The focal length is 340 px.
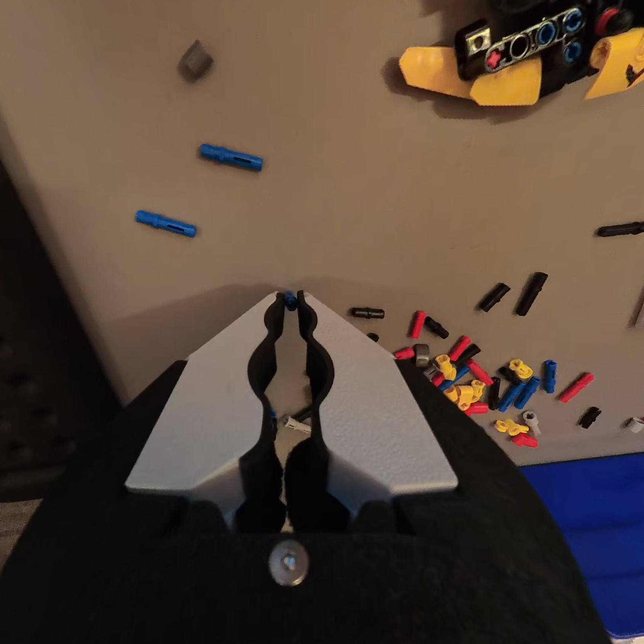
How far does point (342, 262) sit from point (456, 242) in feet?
0.180

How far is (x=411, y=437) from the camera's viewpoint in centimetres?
7.4

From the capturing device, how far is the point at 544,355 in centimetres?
21.1

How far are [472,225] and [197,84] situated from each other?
0.129 meters

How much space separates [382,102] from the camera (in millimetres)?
133

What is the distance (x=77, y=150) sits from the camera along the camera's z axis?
0.123 metres

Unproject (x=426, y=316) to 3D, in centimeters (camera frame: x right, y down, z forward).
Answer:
(5.5, -0.3, 18.4)

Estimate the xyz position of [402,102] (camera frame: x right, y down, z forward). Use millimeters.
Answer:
(30, -84, 134)

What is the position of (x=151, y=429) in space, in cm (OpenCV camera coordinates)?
(-3.8, 2.4, 7.1)

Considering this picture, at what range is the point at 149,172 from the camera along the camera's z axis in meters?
0.131

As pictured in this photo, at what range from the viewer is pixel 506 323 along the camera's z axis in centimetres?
19.5

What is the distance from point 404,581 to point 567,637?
2.2 centimetres

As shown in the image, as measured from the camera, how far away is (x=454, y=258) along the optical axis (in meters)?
0.171

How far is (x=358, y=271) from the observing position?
0.544 ft

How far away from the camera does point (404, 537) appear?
2.07 inches

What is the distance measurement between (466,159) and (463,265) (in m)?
0.048

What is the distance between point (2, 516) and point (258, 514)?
1.699 metres

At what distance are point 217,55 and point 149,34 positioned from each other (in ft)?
0.074
